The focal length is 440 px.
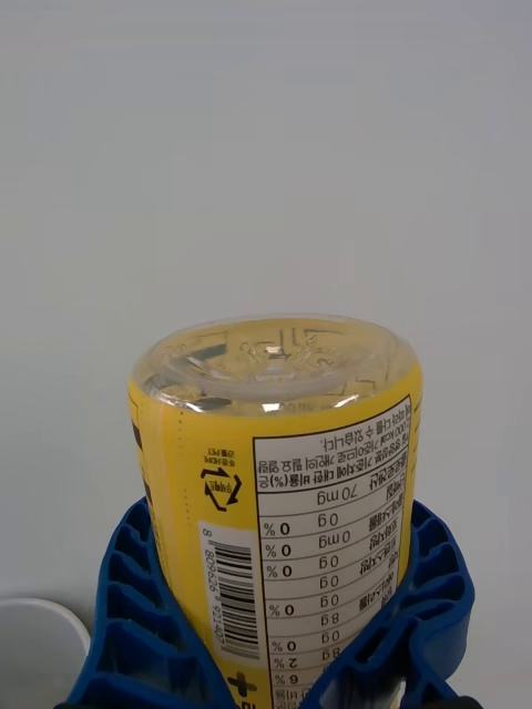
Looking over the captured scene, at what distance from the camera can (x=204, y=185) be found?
0.847ft

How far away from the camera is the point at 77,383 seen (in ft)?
0.977

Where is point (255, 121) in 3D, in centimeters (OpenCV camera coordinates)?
(-0.3, -13.4, 24.5)

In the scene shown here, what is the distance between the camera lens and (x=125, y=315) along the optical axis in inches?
11.06

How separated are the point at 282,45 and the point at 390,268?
135 millimetres

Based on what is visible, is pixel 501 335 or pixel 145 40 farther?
pixel 501 335

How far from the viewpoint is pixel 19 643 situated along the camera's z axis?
1.220 feet

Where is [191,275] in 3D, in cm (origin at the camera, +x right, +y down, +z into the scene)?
(-4.3, -5.1, 27.0)

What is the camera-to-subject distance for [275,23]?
228 mm

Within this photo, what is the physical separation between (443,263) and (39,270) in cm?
25.1

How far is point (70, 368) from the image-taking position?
29.4 centimetres

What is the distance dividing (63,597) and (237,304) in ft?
1.026

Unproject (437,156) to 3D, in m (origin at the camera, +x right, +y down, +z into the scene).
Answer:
(0.100, -0.114, 0.245)

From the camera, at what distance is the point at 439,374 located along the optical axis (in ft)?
0.934

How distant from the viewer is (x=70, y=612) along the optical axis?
14.37 inches

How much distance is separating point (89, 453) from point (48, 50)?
0.253 meters

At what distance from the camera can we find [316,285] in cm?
26.7

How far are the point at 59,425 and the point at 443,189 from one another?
0.295 m

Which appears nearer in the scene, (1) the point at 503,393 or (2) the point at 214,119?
(2) the point at 214,119

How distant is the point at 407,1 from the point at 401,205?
0.099 metres
